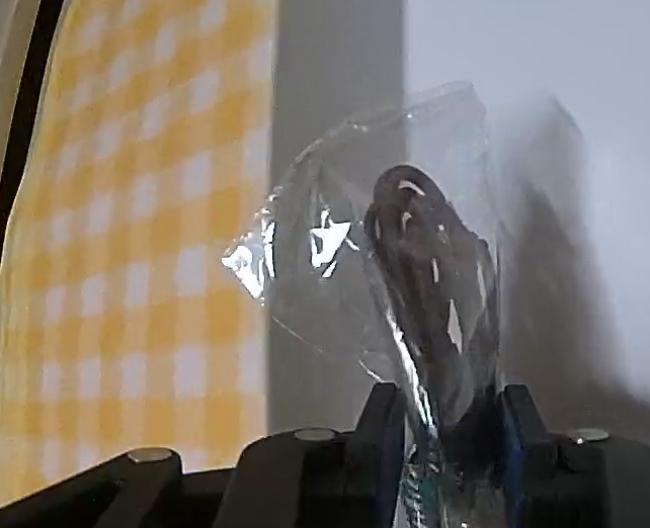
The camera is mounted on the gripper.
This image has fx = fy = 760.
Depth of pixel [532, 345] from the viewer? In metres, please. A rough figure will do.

0.19 m or so.

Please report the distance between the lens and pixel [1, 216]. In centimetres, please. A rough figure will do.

I'd estimate 48 cm.

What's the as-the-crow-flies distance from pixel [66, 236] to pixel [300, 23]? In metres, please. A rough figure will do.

About 0.22 m apart.

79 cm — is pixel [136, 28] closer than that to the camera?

yep

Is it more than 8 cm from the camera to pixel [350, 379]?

yep

